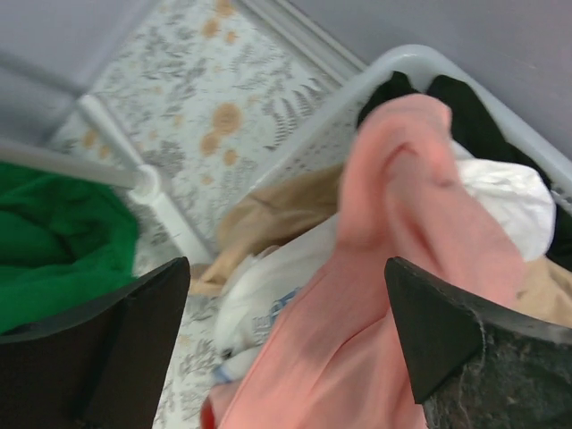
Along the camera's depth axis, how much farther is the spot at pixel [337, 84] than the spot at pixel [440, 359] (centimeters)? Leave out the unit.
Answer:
34.9
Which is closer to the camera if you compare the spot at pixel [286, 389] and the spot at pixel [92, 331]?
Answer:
spot at pixel [92, 331]
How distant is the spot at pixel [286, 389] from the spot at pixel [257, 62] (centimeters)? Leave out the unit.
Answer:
41.4
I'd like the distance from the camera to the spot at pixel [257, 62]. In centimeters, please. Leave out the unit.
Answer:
47.6
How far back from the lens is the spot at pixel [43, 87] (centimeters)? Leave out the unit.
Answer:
54.8
